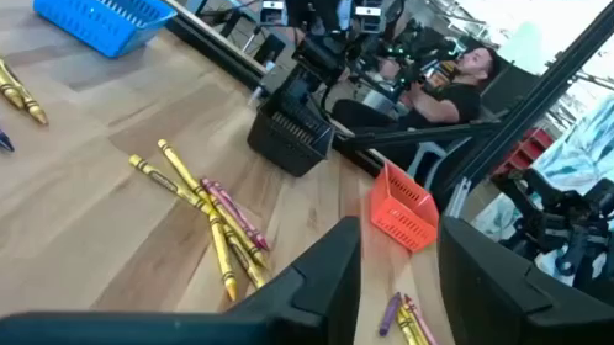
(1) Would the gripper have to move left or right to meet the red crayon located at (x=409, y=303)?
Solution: Right.
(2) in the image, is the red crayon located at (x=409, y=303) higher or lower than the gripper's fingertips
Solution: Lower.
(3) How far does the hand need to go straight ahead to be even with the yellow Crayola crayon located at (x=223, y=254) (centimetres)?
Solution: 19.8 centimetres.
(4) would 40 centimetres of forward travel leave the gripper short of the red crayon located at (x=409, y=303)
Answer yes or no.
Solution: No.
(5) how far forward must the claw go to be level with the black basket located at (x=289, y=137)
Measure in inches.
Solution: 16.2 inches.
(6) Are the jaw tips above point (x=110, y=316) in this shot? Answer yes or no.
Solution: Yes.
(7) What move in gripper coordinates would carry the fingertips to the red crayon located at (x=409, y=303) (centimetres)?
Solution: Right 3.9 centimetres / down 26.6 centimetres / forward 30.1 centimetres.
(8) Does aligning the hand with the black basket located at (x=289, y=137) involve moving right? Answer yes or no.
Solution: No.
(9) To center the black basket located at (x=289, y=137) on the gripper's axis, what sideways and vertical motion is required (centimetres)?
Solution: Left 11.6 centimetres / down 8.8 centimetres.
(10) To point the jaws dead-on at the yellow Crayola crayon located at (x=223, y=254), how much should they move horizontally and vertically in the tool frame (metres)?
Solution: Left 0.135 metres / down 0.132 metres.
